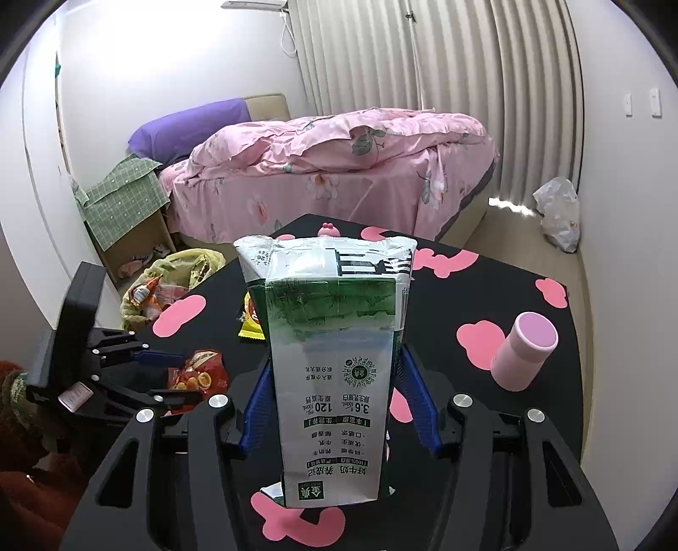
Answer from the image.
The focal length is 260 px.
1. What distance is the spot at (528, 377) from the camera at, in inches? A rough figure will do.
roughly 8 in
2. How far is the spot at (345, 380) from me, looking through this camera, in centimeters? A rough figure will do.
roughly 10 cm
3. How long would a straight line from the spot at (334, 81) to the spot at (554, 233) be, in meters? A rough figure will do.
roughly 2.41 m
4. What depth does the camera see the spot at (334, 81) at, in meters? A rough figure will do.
roughly 2.10 m
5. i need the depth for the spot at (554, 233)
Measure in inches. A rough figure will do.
roughly 48 in
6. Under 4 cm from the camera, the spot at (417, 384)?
no
